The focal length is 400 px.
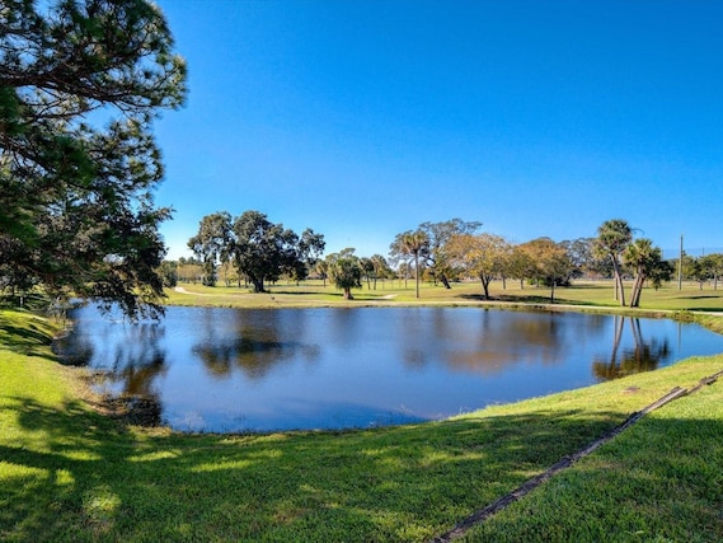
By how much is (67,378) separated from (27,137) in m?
11.1

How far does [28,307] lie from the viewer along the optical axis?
31.3m

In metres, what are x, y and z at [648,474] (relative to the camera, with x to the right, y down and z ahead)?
(3.06, 2.17, 4.44)

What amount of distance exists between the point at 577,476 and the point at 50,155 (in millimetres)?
7357

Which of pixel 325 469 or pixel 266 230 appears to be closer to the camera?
pixel 325 469

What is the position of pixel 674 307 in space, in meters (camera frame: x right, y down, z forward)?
(28.43, 3.25, 38.01)

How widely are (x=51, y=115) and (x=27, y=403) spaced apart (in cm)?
697

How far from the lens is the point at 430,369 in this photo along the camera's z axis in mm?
17273

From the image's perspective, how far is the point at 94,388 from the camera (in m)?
13.4

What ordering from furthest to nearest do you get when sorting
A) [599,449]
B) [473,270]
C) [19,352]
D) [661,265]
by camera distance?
1. [473,270]
2. [661,265]
3. [19,352]
4. [599,449]

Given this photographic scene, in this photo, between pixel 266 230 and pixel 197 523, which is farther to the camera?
pixel 266 230

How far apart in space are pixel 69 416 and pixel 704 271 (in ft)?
273

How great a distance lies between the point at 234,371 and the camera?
650 inches

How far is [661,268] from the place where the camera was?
40.6 metres

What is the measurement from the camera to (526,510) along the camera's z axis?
385 cm

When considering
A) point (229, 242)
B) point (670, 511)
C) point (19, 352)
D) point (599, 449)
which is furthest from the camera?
point (229, 242)

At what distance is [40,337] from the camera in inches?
797

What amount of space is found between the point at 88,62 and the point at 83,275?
3.42 m

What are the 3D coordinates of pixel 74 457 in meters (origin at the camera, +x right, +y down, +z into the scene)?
(-4.85, 3.13, 6.62)

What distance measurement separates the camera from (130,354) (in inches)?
783

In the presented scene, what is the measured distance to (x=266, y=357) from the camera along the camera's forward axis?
19.2 m

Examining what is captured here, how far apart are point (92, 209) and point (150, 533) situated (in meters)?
5.13
